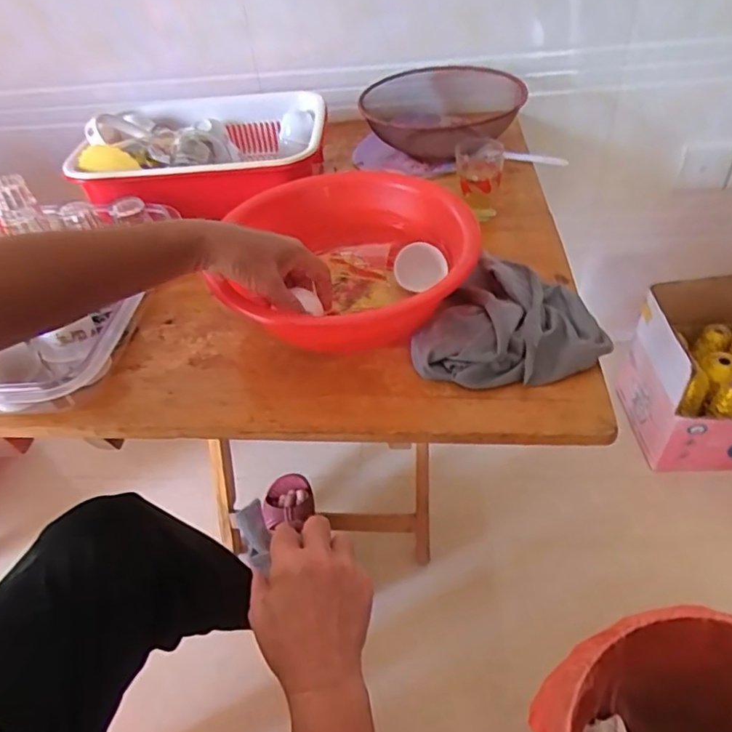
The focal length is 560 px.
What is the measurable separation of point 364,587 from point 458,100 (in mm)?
824

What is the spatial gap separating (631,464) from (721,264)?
1.540 ft

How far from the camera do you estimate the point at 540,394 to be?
1.670ft

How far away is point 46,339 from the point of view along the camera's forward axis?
51.2 cm

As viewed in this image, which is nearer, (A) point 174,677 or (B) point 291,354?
(B) point 291,354

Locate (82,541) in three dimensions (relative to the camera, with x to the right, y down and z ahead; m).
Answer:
(-0.274, 0.169, 0.547)

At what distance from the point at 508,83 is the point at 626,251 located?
1.507 feet

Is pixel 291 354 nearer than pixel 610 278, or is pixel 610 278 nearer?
pixel 291 354

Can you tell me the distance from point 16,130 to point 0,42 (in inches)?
5.38

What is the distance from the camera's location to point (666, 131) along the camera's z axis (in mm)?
970

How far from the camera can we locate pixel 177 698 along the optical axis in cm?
84.0

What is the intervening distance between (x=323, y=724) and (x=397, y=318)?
0.984 ft

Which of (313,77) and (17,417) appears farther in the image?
(313,77)

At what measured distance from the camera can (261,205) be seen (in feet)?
2.079

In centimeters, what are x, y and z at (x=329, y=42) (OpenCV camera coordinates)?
(-6.4, -57.2, 99.8)

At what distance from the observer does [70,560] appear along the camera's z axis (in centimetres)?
53.2

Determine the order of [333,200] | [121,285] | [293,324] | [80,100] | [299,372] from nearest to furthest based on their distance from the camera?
[121,285] < [293,324] < [299,372] < [333,200] < [80,100]

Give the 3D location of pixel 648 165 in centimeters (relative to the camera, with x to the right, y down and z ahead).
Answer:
(51.2, -36.4, 102.1)

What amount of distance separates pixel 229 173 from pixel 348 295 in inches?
9.42

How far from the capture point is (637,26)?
974 mm

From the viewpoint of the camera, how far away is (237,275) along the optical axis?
491 mm

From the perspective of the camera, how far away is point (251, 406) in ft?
1.694

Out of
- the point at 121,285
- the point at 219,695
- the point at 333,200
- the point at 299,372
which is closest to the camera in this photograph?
the point at 121,285
